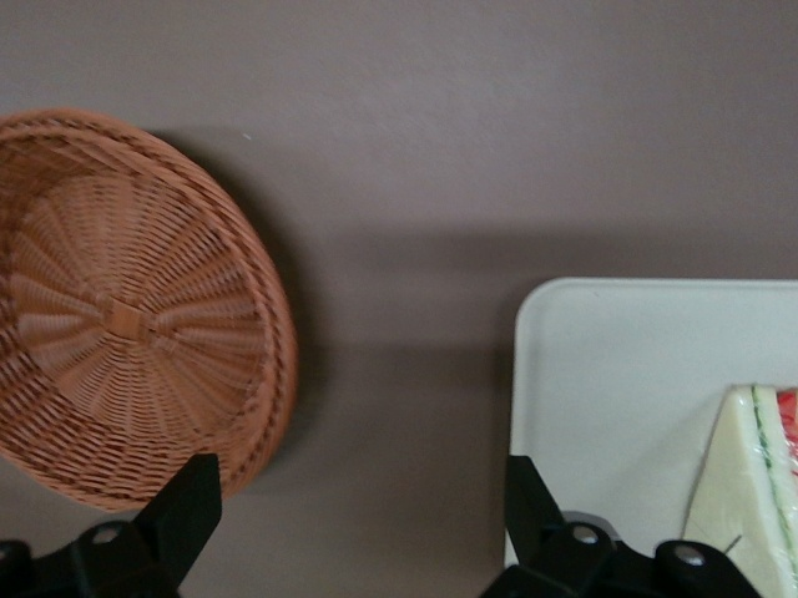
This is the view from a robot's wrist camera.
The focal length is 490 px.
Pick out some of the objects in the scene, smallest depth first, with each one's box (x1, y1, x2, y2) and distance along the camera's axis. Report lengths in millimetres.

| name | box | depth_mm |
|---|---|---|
| wrapped sandwich | [685, 385, 798, 598] | 312 |
| white plastic tray | [511, 279, 798, 553] | 336 |
| brown wicker basket | [0, 110, 297, 511] | 367 |

